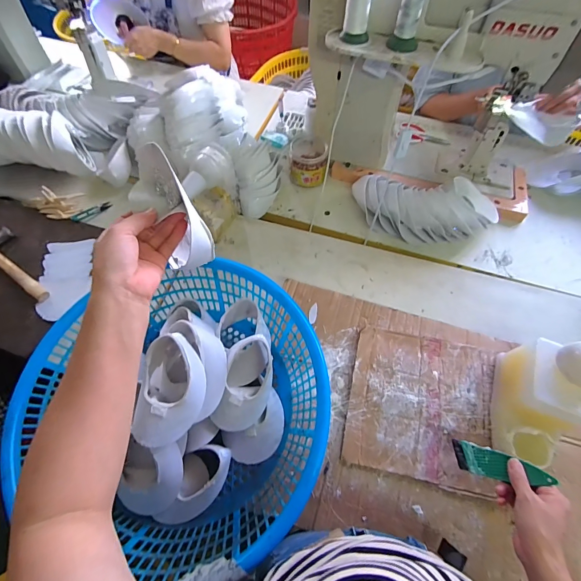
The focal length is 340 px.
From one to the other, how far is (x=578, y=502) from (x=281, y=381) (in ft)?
1.758

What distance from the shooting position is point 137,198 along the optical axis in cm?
40.0

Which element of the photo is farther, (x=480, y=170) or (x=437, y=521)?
(x=480, y=170)

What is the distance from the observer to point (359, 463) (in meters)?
0.593

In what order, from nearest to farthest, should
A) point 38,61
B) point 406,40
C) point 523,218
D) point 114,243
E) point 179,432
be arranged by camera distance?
1. point 114,243
2. point 179,432
3. point 406,40
4. point 523,218
5. point 38,61

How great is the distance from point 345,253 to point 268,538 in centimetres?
58.1

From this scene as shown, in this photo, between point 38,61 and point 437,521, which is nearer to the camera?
point 437,521

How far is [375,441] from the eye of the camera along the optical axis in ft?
1.989

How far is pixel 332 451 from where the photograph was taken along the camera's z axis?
608mm

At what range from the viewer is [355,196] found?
870 millimetres

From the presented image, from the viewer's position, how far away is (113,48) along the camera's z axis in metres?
1.178

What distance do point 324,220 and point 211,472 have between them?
0.628 metres

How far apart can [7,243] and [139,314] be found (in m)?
0.717

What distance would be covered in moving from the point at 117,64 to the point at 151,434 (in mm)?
1270

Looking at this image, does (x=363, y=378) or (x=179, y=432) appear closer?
(x=179, y=432)

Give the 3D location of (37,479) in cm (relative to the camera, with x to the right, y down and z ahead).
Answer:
(-21.2, 15.8, 28.0)

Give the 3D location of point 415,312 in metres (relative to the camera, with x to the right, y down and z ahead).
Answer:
(0.280, 0.048, 0.752)

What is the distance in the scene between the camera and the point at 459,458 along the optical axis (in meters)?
0.531

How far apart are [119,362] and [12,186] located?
87.5cm

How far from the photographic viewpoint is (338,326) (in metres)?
0.705

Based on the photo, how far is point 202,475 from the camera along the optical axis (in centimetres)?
59.0

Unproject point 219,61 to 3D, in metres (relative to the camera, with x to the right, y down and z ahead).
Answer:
(-0.247, -0.796, 1.165)

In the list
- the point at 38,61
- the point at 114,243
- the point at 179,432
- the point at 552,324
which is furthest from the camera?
the point at 38,61
